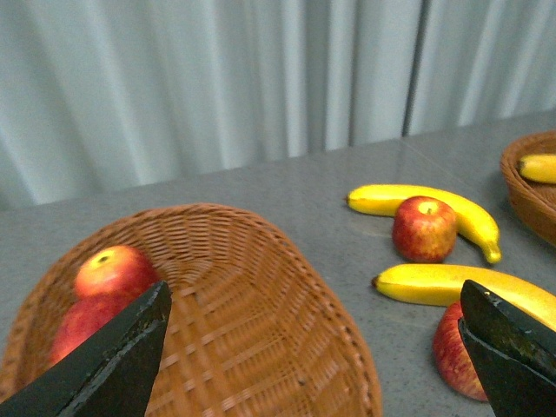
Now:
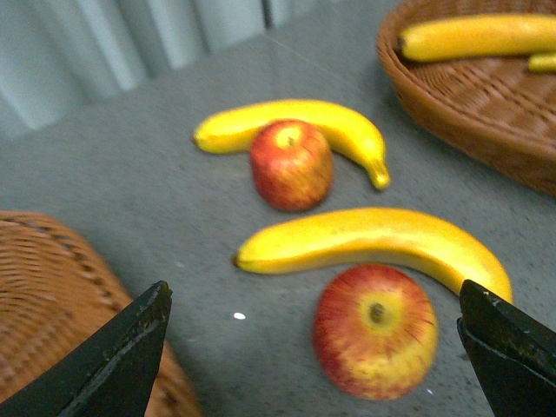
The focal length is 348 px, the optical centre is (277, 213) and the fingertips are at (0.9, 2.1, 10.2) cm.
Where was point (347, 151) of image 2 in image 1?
[465, 232]
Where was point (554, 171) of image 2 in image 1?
out of view
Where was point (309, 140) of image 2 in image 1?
[444, 212]
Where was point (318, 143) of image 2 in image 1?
[451, 216]
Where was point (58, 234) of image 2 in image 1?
[268, 228]
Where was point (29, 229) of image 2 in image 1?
[250, 221]
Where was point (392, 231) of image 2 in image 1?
[501, 288]
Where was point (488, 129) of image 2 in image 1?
out of view
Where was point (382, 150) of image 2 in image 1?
[497, 236]
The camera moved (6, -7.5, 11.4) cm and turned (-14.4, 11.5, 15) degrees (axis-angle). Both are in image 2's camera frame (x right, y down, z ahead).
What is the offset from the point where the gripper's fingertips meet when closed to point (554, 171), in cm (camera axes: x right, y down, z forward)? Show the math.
Match in image 1: out of view, so can't triangulate
Depth by eye: about 25.9 cm
Right of the camera: about 20.9 cm
Down from the camera: about -3.2 cm
Offset = (right, down, depth) - fingertips = (20.9, -3.2, 25.9) - (0.9, 2.1, 10.2) = (20.0, -5.3, 15.7) cm
Between the fingers? no
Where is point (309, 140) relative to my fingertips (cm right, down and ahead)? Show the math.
Match in image 1: (444, 212)
Lens distortion: small
Without the rotation = (444, 212) rotated by (14.4, -11.5, -15) degrees = (354, 93)
Disparity in y = 93 - 140 = -47 px
Pixels from centre = 93 - 213 = -120 px
Depth = (focal length * move down - pixels from centre * move ahead) / disparity = (348 * (-7.5) - (-120) * 11.4) / (-47) = (-2610 - (-1368)) / (-47) = -1242 / (-47) = 26.4 cm
Right of the camera = (x - centre x) * depth / focal length = (309 - 277) * 26.4 / 348 = 2.4 cm
Down from the camera = (y - centre y) * depth / focal length = (140 - 213) * 26.4 / 348 = -5.5 cm
Offset = (right, down, depth) - fingertips = (2.4, -5.5, 26.4) - (0.9, 2.1, 10.2) = (1.5, -7.6, 16.2) cm
Between the fingers? no
